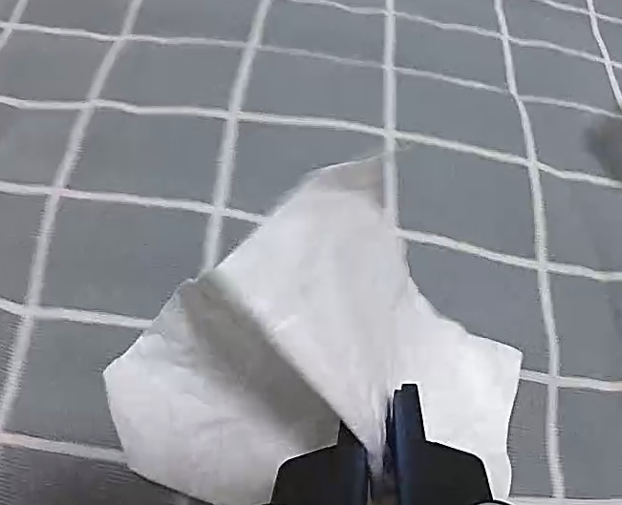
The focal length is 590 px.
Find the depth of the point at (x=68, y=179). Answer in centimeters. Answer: about 17 centimeters
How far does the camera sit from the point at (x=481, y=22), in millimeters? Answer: about 227 millimeters
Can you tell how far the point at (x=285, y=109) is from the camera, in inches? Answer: about 7 inches
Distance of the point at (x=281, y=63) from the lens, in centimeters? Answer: about 20 centimeters
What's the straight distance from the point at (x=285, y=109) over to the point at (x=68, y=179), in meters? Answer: about 0.07 meters
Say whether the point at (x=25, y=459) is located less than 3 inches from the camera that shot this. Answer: no
